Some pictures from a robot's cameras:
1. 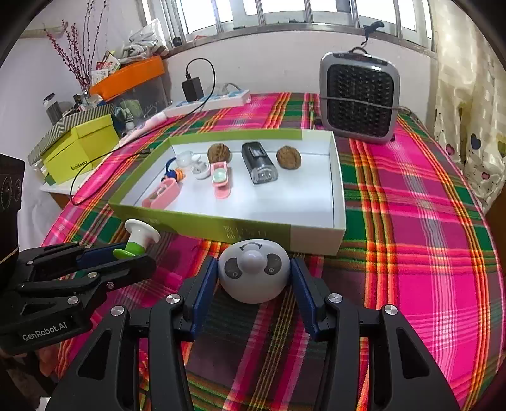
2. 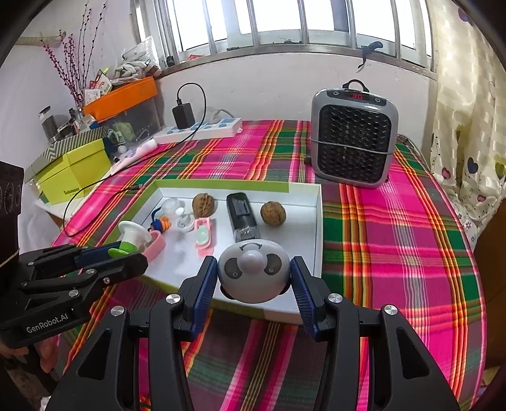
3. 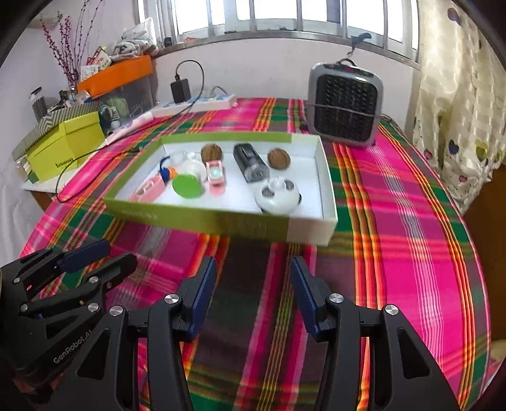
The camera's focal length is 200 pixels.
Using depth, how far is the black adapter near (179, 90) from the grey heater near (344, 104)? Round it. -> roughly 16 inches
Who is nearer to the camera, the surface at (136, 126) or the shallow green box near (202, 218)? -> the shallow green box near (202, 218)
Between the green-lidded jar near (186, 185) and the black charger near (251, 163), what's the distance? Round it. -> Roughly 3 inches in a straight line.
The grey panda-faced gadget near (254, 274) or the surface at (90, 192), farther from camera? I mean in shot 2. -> The farther one is the surface at (90, 192).
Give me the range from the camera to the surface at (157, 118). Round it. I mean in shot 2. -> I'd say 23 inches.
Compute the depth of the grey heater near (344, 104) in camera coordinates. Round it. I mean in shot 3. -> Roughly 9 inches.
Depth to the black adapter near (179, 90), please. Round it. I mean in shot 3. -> It's roughly 17 inches from the lens.
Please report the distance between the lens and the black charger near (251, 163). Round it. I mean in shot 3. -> Around 9 inches.
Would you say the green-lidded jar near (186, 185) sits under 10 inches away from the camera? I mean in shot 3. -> Yep
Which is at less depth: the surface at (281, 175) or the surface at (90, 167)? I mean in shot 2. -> The surface at (281, 175) is closest.
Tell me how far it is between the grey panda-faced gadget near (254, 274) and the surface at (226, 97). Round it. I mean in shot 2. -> I'd say 23 inches.
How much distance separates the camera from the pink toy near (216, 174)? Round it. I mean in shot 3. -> Roughly 8 inches.
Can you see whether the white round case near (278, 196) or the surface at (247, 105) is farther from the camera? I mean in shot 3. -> The surface at (247, 105) is the more distant one.
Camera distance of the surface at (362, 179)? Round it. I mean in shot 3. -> About 9 inches.
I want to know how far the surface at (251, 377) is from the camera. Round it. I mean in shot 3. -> Around 4 inches.
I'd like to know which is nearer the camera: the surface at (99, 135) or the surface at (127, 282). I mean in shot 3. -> The surface at (127, 282) is the nearer one.
